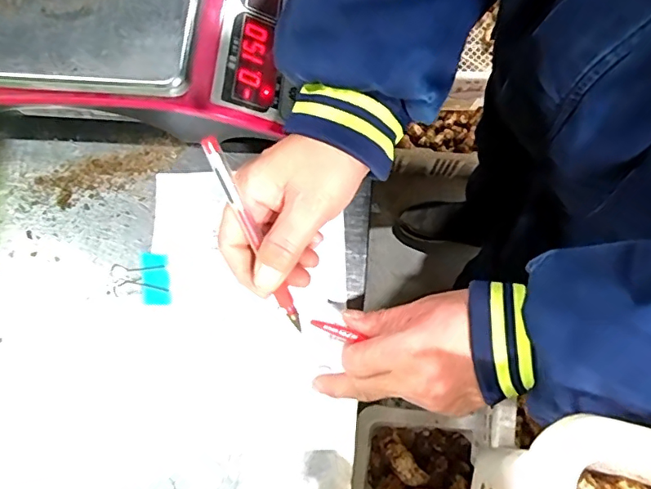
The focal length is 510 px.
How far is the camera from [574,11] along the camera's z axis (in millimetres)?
311

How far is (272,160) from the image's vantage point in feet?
0.97

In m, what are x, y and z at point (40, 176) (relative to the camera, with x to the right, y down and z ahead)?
(-0.233, -0.056, 0.422)

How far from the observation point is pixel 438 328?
292 mm

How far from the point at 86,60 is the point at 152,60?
0.04 metres

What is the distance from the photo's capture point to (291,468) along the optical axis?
35.7cm

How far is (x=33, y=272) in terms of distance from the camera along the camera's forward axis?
40.0 centimetres

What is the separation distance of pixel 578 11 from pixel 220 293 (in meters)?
0.30

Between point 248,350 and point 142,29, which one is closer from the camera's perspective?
point 142,29

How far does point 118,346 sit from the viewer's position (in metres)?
0.38

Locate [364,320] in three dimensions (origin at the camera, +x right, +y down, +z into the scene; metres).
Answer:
(0.025, 0.049, 0.333)

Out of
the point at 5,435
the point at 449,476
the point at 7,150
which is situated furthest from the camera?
the point at 449,476

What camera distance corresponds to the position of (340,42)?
277 millimetres

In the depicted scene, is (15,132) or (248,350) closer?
(248,350)

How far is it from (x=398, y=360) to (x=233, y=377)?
0.14 m

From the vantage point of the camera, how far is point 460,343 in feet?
0.95

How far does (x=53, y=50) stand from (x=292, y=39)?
16.3 cm

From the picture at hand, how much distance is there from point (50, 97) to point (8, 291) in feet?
0.51

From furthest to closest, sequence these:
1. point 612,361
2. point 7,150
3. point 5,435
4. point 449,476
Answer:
point 449,476 > point 7,150 > point 5,435 > point 612,361

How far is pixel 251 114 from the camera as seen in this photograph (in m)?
0.36

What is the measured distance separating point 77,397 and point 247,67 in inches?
10.52

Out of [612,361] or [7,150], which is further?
[7,150]

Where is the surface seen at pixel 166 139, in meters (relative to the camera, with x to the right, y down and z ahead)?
(-0.132, -0.087, 0.427)
